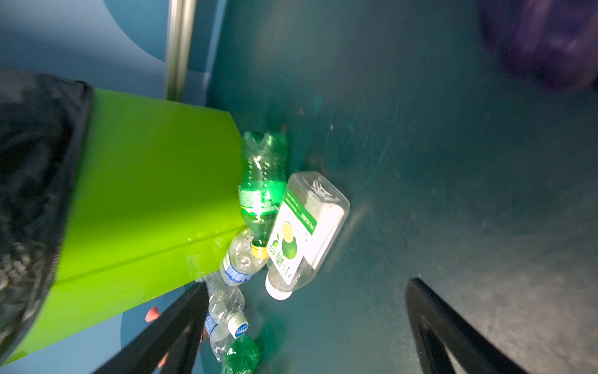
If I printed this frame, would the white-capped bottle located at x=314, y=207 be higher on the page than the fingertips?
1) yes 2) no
1

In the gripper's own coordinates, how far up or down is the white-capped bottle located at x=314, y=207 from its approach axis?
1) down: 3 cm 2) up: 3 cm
1

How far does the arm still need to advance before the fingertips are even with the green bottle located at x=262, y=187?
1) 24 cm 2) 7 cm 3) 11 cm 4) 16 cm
4

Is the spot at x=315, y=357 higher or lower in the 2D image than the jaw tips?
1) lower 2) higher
1

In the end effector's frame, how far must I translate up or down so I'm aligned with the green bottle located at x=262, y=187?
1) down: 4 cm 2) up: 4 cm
1

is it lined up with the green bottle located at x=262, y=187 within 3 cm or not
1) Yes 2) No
2

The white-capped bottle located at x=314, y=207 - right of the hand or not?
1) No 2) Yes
2

